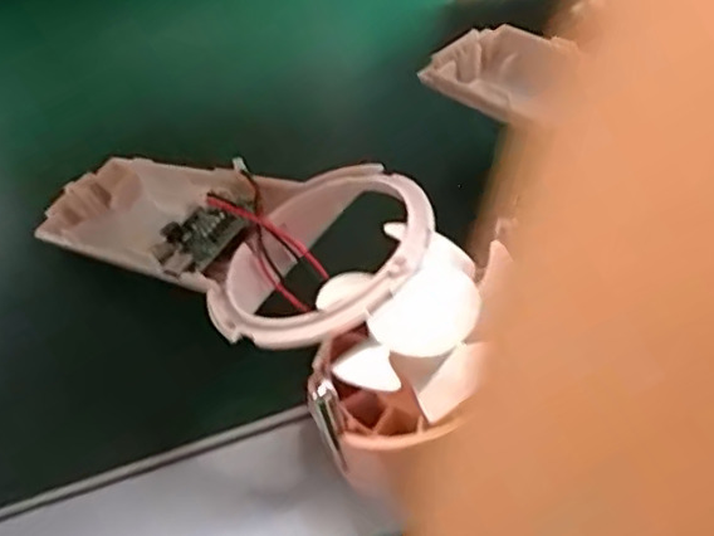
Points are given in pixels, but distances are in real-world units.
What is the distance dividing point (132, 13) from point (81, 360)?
0.817 ft

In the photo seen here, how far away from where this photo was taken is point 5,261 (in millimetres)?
499

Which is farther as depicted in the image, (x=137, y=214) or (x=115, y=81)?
(x=115, y=81)

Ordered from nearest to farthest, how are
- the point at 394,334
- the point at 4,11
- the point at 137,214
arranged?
the point at 394,334 < the point at 137,214 < the point at 4,11

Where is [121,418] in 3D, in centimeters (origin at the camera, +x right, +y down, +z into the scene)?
(-15.9, 10.1, 49.0)

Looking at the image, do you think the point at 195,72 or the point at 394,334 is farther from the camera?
the point at 195,72

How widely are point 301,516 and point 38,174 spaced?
41.2 centimetres

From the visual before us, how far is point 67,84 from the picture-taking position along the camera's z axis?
1.701ft

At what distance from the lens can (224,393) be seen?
51.6 cm

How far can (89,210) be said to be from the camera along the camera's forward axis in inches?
10.95

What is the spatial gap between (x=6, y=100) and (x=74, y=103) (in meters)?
0.043

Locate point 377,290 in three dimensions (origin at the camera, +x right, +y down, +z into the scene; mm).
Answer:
(5, 5, 164)

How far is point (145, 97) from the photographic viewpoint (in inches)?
21.02

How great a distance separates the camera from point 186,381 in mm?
515

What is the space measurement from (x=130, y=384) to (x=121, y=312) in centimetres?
5.3

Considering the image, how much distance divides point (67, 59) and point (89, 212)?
0.288 metres

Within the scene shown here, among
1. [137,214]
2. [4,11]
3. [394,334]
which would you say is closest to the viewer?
[394,334]

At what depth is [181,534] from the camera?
0.186 metres

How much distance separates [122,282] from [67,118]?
0.123 m

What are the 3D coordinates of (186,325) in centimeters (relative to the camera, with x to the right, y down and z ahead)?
(-12.5, 4.2, 52.9)

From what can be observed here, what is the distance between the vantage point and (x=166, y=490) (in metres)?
0.194

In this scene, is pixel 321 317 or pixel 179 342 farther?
pixel 179 342

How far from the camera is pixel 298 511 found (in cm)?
18.6
